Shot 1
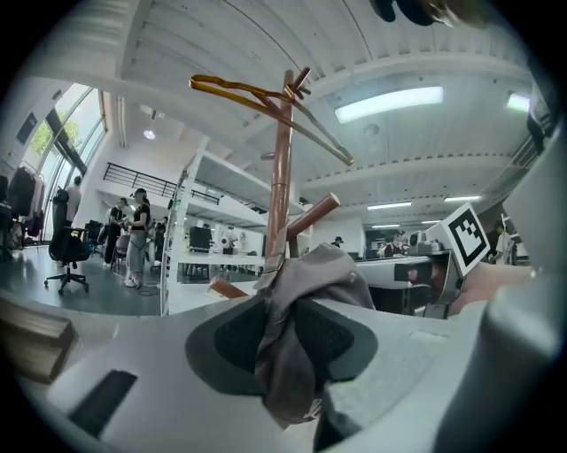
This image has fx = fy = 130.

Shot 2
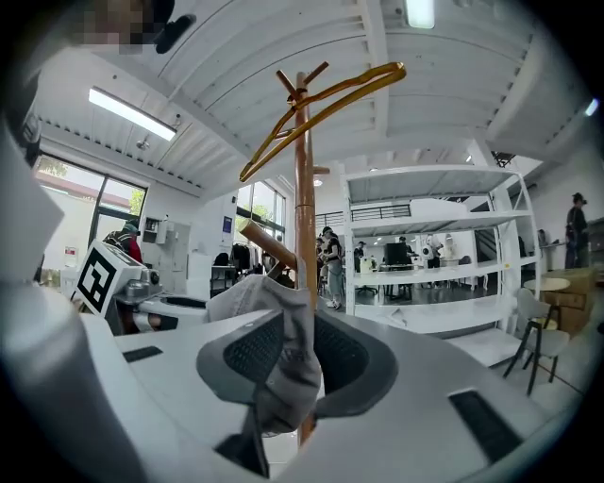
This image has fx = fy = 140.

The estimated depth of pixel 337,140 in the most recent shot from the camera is 1.79m.
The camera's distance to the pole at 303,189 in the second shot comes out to 0.22m.
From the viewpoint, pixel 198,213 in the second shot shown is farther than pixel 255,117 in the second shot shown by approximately 1.58m.
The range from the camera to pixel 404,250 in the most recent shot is 2.57m.
